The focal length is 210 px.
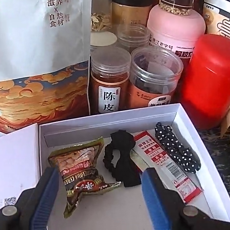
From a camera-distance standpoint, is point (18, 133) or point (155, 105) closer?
point (18, 133)

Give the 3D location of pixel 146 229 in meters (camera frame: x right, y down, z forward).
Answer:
(0.044, 0.151, 0.240)

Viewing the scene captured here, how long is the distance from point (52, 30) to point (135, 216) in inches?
9.96

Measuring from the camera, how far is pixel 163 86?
0.294m

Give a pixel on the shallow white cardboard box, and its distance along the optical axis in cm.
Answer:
(210, 167), 25.5 cm

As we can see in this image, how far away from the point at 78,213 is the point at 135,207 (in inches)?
3.08

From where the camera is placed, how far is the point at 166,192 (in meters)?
0.096

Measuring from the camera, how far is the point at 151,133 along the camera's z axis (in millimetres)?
344

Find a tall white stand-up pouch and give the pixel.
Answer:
(14, 34)

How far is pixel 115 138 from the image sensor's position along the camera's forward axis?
31.1cm

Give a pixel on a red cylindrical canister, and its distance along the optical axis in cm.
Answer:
[213, 81], 28.2 cm

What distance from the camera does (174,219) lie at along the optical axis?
0.075m

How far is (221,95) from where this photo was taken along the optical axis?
296mm

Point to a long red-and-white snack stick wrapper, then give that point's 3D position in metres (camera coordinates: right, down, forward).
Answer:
(165, 167), at (0.076, 0.079, 0.294)

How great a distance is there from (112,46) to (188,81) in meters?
0.140

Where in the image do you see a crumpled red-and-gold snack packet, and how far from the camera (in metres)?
(82, 177), 0.229 metres

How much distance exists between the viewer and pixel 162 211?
0.084 metres

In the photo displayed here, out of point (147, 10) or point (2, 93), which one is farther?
point (147, 10)

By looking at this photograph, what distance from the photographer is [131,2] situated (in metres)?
0.331

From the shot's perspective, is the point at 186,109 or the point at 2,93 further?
the point at 186,109

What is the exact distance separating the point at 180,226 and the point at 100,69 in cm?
24.1

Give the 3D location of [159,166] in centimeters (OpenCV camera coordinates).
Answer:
(6.7, 7.7, 29.3)

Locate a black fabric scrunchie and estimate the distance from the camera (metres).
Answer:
[120,159], 0.292 metres
